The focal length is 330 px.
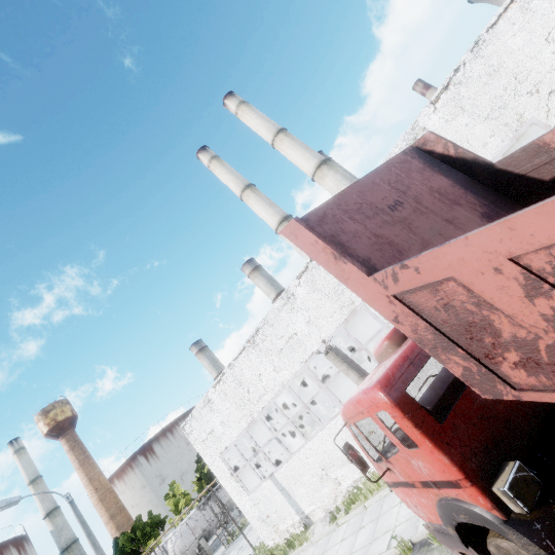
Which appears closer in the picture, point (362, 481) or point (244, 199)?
point (362, 481)

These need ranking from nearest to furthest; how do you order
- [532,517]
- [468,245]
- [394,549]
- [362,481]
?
[468,245] → [532,517] → [394,549] → [362,481]

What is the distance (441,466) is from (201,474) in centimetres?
5531

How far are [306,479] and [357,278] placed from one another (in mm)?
15372

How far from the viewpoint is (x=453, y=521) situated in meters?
4.88

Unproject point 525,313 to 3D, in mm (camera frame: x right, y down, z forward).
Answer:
(1732, 252, 2354)

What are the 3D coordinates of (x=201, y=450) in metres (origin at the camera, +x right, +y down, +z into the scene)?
(-4.32, 9.85, 18.80)

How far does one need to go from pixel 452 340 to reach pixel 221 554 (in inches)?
1375

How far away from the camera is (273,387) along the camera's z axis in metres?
15.8

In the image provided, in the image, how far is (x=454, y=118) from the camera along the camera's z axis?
10874mm

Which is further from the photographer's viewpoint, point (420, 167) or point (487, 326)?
point (420, 167)

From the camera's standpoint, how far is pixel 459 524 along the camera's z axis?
5.10 meters

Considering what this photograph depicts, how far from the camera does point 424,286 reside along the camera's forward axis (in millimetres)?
2901

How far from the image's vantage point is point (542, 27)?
377 inches

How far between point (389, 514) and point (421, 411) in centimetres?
839

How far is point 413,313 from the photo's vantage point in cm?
313

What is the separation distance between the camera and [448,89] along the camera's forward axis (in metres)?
10.9

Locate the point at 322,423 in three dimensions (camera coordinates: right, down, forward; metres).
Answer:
(1.98, 6.51, 14.83)

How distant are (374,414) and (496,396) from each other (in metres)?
2.36

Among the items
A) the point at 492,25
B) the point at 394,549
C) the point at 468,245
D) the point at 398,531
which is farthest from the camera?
the point at 492,25

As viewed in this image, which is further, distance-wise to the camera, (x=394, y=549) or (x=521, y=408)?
(x=394, y=549)

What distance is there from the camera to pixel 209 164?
39.7 meters

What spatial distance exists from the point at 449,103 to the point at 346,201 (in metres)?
9.31
